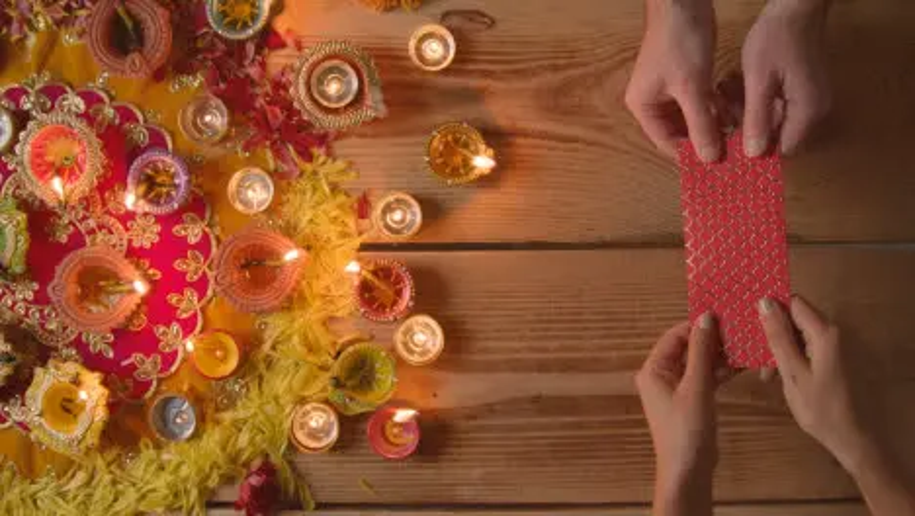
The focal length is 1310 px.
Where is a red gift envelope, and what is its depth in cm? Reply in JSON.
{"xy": [736, 245], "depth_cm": 95.8}
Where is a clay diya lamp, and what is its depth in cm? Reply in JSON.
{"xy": [96, 290], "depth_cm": 108.3}
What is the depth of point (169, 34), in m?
1.07
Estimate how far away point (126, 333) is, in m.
1.09
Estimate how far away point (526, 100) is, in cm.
107.8
